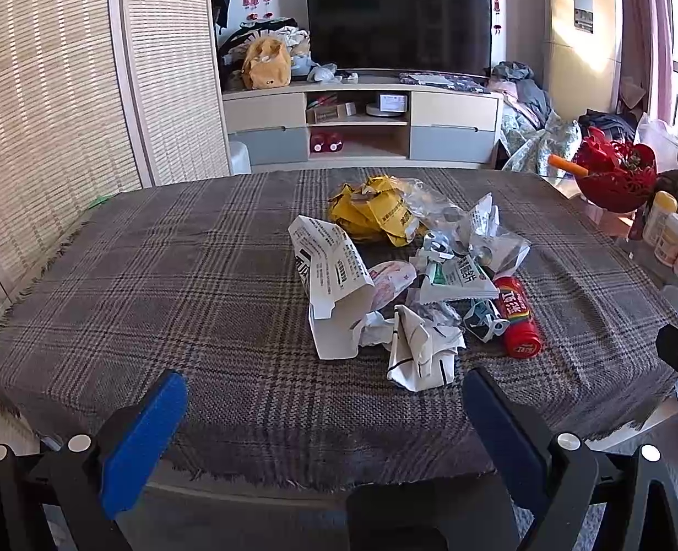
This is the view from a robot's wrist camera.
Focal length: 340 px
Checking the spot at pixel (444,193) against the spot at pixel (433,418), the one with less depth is the spot at pixel (433,418).
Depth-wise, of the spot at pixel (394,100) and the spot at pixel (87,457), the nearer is the spot at pixel (87,457).
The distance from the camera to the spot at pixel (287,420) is 9.5 inches.
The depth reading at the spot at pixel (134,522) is 16.4 inches.
